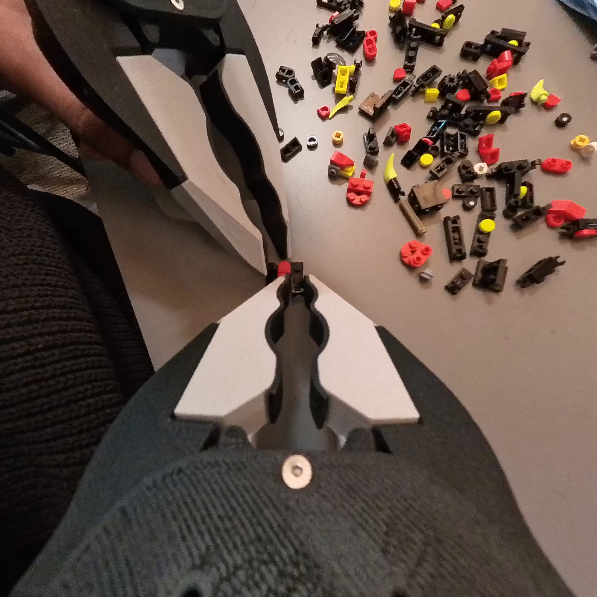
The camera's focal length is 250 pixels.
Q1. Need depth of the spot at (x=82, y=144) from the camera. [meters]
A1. 0.129 meters

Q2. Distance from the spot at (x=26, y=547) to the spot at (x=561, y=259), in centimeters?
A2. 30.1 centimeters

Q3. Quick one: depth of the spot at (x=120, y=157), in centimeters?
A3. 11.7 centimeters

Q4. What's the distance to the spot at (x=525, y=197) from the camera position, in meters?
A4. 0.154 meters

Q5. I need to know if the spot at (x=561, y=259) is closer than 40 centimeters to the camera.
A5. yes

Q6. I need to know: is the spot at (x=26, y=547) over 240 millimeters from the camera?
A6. no

